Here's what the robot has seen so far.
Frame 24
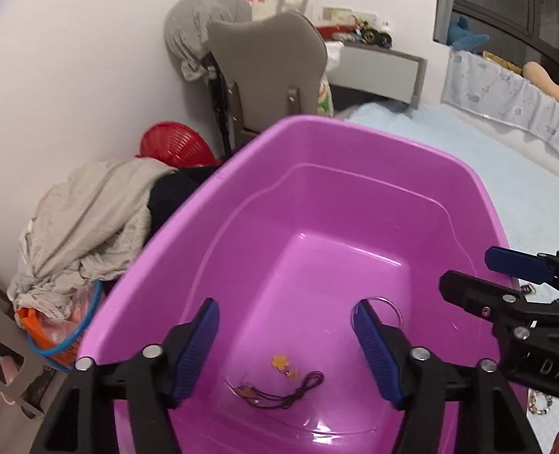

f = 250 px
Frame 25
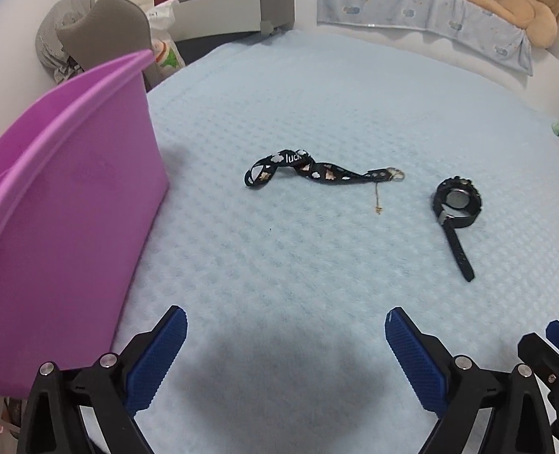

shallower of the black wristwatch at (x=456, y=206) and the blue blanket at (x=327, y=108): the black wristwatch
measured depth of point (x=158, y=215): 29.0 cm
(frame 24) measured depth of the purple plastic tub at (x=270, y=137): 25.2 cm
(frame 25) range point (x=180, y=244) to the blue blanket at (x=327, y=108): 35.6 cm
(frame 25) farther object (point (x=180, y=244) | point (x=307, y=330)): point (x=180, y=244)
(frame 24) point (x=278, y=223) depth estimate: 32.4 cm
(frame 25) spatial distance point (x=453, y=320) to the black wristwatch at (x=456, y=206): 16.0 cm
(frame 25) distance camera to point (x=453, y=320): 19.6 cm
